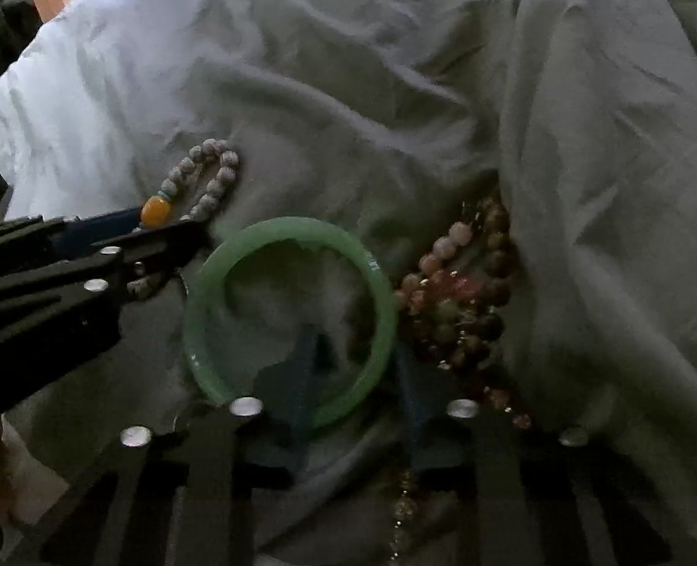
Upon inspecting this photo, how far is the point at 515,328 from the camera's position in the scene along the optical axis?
9.9 centimetres

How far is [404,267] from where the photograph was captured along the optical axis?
0.403 ft

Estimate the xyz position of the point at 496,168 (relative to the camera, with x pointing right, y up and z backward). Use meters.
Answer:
(0.054, 0.041, -0.122)

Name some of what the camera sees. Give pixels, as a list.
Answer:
- clear bead strand [398, 550]
- green jade bangle [291, 318]

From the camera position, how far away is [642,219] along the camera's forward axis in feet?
0.209

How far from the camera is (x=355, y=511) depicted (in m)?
0.097

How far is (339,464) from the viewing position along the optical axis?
0.097 meters

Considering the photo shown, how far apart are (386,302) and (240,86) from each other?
138mm

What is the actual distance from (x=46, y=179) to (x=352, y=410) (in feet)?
0.828

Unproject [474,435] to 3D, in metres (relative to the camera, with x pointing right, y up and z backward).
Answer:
(0.026, -0.032, -0.069)

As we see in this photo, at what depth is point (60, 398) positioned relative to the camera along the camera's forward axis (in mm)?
123

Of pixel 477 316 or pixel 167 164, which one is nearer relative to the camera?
pixel 477 316

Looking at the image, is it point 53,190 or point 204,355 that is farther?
point 53,190

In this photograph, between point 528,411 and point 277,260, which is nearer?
point 528,411

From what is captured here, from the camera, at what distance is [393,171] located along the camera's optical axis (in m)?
0.125

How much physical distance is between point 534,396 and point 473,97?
0.123 metres

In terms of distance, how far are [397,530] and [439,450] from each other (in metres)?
0.045

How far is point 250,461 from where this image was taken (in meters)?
0.067
